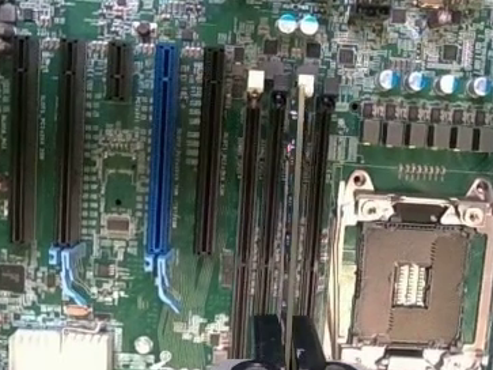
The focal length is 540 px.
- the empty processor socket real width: 5 cm
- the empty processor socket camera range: 24 cm
